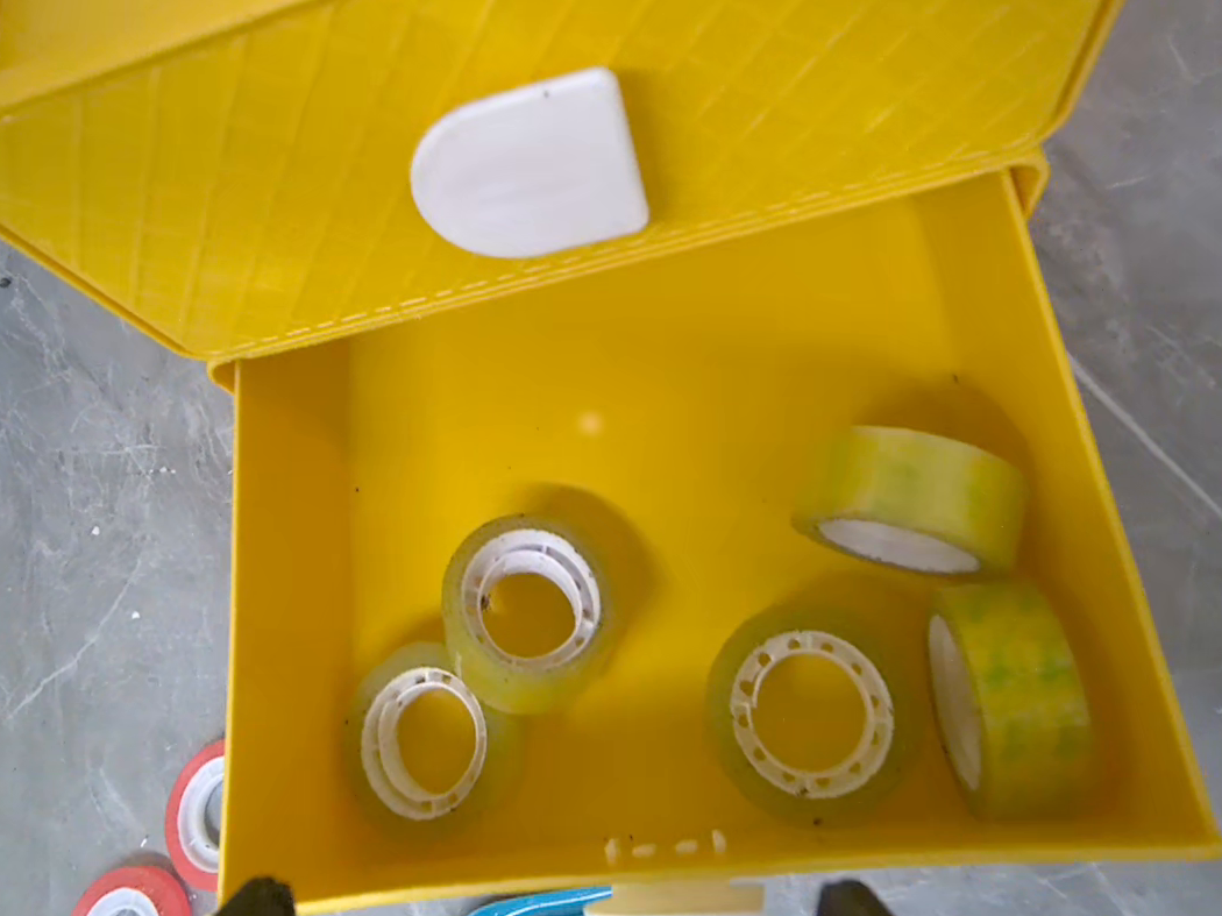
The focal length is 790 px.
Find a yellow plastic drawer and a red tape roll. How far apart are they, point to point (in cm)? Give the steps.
Yellow plastic drawer: at (651, 390), depth ≈ 23.3 cm
Red tape roll: at (132, 889), depth ≈ 30.7 cm
Gap across the image ≈ 26.0 cm
Depth gap = 30.7 - 23.3 = 7.4 cm
Straight-line distance = √(gap across the image² + depth gap²) = √(26.0² + 7.4²) = 27.0 cm
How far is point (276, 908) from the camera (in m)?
0.090
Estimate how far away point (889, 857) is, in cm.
14.8
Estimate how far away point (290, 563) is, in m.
0.211
